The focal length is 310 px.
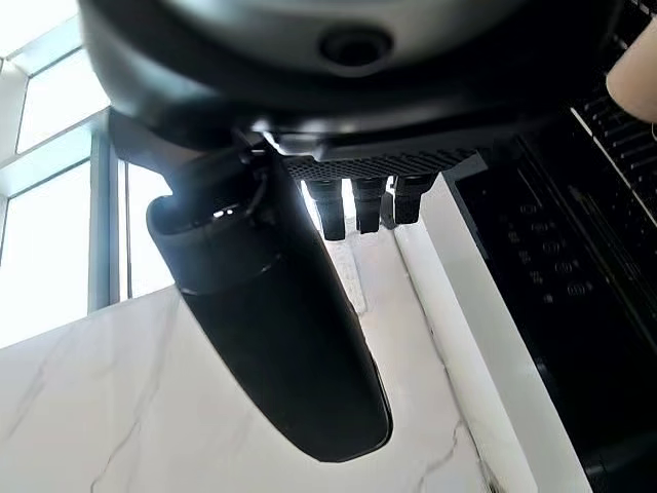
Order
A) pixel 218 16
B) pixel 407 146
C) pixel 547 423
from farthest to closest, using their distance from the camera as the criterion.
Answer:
1. pixel 547 423
2. pixel 407 146
3. pixel 218 16

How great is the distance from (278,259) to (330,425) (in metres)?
0.05

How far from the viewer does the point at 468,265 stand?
33.0cm

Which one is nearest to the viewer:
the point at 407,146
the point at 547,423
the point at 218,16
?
the point at 218,16

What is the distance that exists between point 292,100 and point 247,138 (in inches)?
0.50

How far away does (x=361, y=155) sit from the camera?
0.06 m

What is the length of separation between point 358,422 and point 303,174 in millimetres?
71

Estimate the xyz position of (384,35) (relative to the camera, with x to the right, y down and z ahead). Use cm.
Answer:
(0.8, -3.1, 4.4)

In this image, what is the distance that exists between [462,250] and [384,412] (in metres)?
0.28

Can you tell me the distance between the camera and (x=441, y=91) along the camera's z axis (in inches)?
2.00

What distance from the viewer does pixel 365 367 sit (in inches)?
3.43

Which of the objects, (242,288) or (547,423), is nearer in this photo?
(242,288)

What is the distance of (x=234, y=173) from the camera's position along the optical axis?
0.192ft

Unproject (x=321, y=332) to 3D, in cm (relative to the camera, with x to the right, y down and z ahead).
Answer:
(-0.1, 1.8, 7.4)

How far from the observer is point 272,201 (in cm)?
6.3

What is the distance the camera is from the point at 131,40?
4.4 cm

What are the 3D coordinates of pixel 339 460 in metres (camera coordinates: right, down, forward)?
(0.004, 0.063, 0.095)

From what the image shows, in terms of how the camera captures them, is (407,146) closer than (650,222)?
Yes

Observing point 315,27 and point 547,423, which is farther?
point 547,423

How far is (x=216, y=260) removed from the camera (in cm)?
6.1

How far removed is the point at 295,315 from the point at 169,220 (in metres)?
0.03

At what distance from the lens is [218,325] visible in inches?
2.67

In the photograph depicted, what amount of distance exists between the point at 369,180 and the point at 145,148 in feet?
0.25
